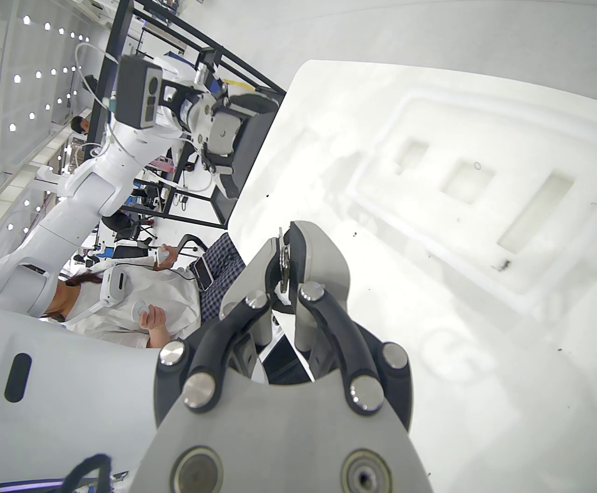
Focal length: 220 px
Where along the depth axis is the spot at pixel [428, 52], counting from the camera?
Approx. 94.3 centimeters.
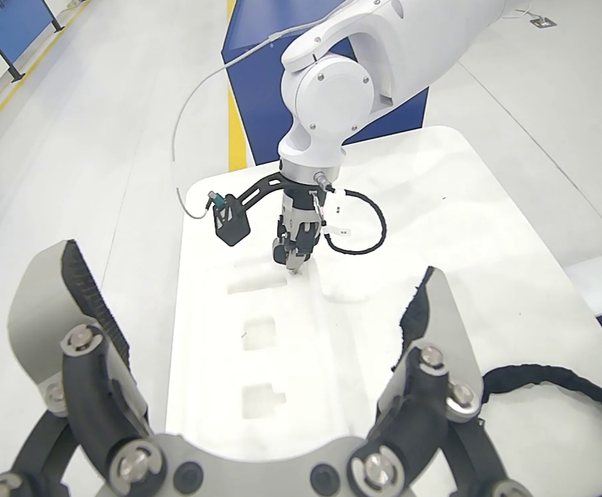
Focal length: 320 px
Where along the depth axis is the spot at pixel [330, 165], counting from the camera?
Approx. 36.4 centimeters.
